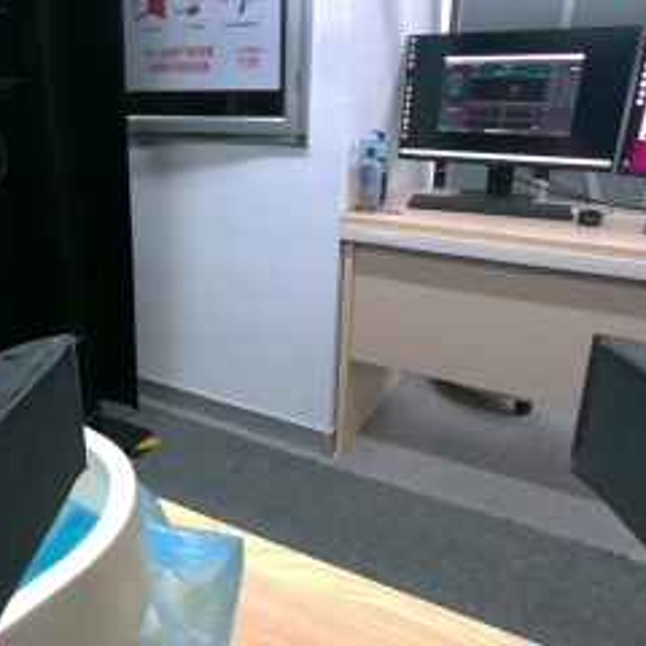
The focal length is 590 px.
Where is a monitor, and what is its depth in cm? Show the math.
Position in the image: (515, 95)
Edges: (402, 111), (623, 111)
Apparent size = 623 - 402 = 221 px
True size: about 58.3 cm
Distance = focal length * true size / apparent size = 590 * 58.3 / 221 = 155.6 cm
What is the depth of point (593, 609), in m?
1.247
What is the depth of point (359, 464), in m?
1.731
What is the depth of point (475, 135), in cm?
168.2
